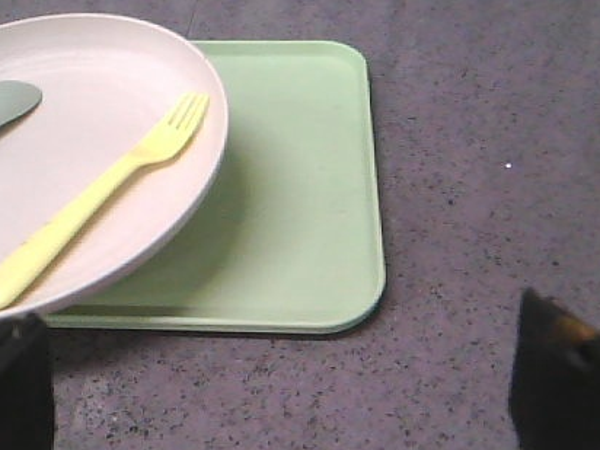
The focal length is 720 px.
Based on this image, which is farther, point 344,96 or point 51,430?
point 344,96

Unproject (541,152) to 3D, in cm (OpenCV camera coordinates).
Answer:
(15.2, -4.6, 46.1)

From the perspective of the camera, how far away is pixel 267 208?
422 millimetres

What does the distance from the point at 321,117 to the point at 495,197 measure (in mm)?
128

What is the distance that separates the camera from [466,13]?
589 millimetres

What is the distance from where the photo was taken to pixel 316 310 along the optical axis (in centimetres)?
36.9

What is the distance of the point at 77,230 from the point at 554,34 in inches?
15.55

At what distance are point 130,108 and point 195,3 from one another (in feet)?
0.611

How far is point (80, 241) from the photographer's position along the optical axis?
0.383 m

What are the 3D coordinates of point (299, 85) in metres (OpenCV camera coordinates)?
(0.000, -0.101, 0.513)

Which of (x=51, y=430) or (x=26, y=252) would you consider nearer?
(x=51, y=430)

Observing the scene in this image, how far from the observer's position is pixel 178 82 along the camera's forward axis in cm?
45.6

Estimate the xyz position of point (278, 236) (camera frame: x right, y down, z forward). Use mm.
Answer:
(-12, 7, 406)

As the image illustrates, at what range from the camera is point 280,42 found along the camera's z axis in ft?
1.763

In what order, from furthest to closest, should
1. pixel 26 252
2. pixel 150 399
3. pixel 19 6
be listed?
pixel 19 6 > pixel 26 252 > pixel 150 399

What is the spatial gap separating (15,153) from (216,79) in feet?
0.475

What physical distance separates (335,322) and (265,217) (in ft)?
0.295

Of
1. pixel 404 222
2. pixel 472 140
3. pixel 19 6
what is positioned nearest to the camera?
pixel 404 222

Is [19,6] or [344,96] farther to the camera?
[19,6]

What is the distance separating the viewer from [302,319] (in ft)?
1.195

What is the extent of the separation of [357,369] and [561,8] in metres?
0.394

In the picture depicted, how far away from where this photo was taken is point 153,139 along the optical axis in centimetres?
42.8

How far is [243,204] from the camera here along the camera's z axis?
0.425 m
